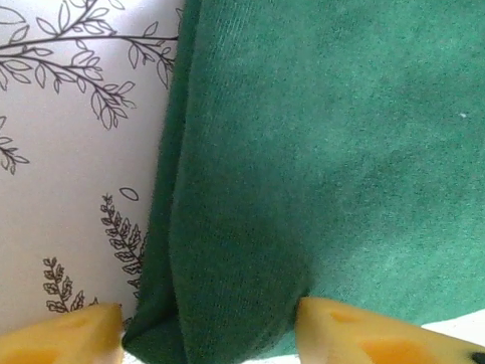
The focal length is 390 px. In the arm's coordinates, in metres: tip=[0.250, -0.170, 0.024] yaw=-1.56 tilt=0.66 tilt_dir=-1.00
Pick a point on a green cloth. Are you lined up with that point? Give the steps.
Green cloth: pixel (340, 157)
Going straight down, the gripper lands at: (207, 314)
Error right in the image: about 0.054 m
Error up in the image: about 0.034 m
Image right, in the arm's axes = (cos(yaw), sin(yaw)) = (cos(-1.56), sin(-1.56)) = (0.011, -1.000)
Image up, in the arm's axes = (-sin(yaw), cos(yaw)) = (1.000, 0.011)
Move = error right * image right + error up * image up = 0.054 * (0.011, -1.000) + 0.034 * (1.000, 0.011) = (0.035, -0.054) m
New position = tip + move = (0.250, -0.170) + (0.035, -0.054) = (0.285, -0.224) m
Distance to move = sqrt(0.035^2 + (-0.054)^2) = 0.064 m
Lined up (within 0.02 m)? 0.064 >= 0.02, so no
